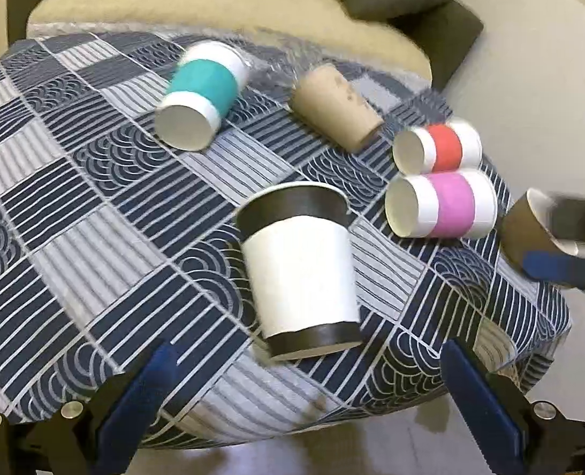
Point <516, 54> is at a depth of 634 mm.
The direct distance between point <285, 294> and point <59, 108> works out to 304 mm.
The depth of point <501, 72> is 696 mm.
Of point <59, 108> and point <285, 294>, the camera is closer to point <285, 294>.
